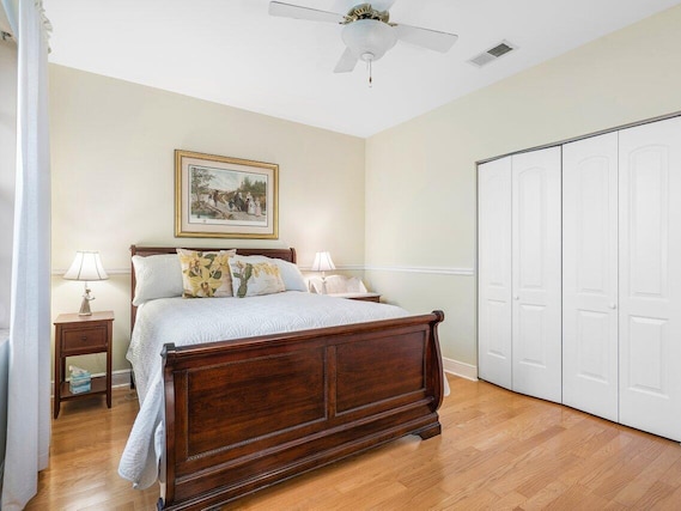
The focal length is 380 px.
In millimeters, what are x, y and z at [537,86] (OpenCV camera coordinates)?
(1648, -1407, 3116)

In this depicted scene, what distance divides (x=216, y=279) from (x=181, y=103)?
1.84 m

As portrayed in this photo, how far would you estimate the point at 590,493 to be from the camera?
1.87 metres

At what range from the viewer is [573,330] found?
2897mm

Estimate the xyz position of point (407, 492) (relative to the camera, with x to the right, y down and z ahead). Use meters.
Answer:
(0.34, 1.19, 1.90)

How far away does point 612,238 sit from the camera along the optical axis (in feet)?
8.76

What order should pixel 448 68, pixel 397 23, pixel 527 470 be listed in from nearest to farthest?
1. pixel 527 470
2. pixel 397 23
3. pixel 448 68

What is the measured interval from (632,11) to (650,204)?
1254 millimetres

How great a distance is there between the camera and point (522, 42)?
109 inches

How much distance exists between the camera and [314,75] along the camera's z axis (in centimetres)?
336

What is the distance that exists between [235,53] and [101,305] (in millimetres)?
2440

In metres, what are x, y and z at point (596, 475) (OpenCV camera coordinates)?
(1.39, 1.19, 2.02)

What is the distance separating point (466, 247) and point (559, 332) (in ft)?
3.71

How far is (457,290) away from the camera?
12.5 feet

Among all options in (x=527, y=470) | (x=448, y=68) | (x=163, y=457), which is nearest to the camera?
(x=163, y=457)

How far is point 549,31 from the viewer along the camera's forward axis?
2.63 metres

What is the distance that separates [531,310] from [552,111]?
1640mm

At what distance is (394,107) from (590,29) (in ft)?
6.09

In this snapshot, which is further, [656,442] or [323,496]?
[656,442]

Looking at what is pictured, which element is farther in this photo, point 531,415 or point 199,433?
point 531,415

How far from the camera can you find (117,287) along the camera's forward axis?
3.51 m

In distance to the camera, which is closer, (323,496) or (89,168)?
(323,496)

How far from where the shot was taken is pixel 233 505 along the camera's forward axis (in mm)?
1846
